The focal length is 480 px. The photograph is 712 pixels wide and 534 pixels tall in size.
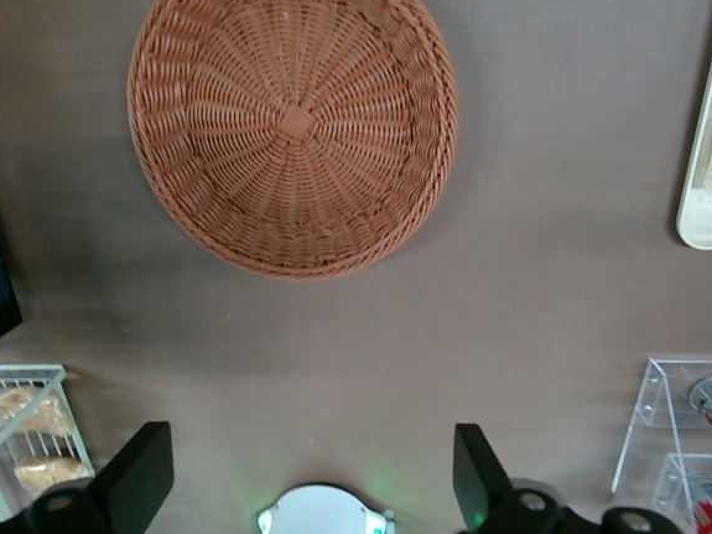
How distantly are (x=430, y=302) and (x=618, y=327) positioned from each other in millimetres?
216

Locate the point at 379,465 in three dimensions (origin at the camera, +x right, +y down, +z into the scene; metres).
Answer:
(0.032, 0.274, 0.657)

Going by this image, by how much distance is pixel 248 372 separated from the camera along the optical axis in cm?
60.5

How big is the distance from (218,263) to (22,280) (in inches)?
9.67

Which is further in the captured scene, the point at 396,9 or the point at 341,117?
the point at 341,117

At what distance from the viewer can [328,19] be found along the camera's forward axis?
42.4 cm

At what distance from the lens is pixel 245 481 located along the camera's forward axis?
688mm

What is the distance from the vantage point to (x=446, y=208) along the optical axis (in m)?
0.50

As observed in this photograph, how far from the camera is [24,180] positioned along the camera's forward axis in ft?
1.70

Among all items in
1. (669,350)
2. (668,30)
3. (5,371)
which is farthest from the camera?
(5,371)

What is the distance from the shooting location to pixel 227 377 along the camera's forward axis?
0.61 metres

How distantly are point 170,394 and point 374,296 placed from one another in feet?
1.02

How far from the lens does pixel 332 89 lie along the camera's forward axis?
0.45 m

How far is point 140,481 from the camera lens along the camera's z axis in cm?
12.5

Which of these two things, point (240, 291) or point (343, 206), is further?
point (240, 291)

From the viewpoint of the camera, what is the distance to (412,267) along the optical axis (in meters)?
0.53

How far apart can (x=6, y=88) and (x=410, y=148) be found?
407mm

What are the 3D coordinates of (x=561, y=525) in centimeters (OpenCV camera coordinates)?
(4.3, 5.4, 9.9)

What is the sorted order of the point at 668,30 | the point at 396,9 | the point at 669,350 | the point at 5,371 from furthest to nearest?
the point at 5,371, the point at 669,350, the point at 668,30, the point at 396,9

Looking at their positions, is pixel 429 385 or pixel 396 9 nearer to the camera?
pixel 396 9

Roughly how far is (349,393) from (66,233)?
0.38 m

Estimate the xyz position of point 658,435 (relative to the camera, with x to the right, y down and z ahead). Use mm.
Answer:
(383, 214, 602)

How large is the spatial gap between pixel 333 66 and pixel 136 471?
0.40 metres
